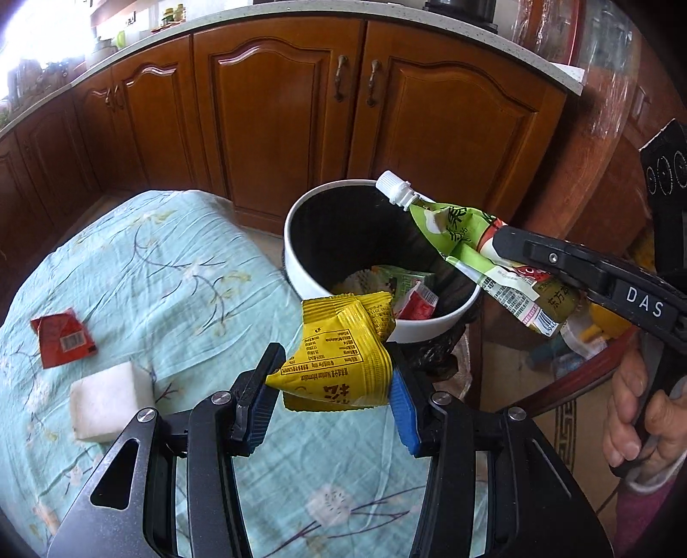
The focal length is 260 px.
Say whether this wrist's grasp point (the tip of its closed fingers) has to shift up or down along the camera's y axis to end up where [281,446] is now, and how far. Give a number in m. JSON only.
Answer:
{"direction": "down", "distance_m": 0.078}

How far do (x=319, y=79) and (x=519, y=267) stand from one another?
58.2 cm

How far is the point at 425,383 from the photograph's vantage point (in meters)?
0.087

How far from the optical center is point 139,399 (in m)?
0.135

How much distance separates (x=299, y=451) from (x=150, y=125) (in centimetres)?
104.1

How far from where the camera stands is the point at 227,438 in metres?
0.063

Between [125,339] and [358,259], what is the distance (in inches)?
12.17

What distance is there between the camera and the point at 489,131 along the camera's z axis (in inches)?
17.19

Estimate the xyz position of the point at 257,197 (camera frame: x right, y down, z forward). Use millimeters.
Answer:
(-235, -273, 801)

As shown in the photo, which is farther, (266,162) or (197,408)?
(266,162)

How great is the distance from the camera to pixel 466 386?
0.450 metres

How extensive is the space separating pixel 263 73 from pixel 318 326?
2.142 ft

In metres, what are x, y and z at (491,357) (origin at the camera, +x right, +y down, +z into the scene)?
(0.520, 0.243, 0.717)

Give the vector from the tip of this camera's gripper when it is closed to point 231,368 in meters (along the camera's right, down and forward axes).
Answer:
(-0.077, 0.032, 0.057)

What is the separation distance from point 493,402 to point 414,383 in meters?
0.764

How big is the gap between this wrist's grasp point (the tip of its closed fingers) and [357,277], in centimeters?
22.4

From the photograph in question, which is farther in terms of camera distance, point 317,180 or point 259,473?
point 317,180

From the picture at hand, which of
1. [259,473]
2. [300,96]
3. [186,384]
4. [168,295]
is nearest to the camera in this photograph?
[259,473]

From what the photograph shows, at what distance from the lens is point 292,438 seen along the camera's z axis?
16.0cm

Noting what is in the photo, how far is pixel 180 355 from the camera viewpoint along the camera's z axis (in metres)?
0.188

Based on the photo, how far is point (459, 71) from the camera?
36.1cm

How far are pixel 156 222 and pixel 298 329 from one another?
23.8 centimetres

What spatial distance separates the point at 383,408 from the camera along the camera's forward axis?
17.8 cm

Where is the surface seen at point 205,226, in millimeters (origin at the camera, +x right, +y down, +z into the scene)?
(-144, -63, 275)

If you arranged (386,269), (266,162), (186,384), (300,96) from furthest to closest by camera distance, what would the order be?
(266,162)
(300,96)
(386,269)
(186,384)

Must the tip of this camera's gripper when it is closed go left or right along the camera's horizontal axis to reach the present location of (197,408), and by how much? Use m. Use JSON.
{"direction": "left", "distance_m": 0.042}
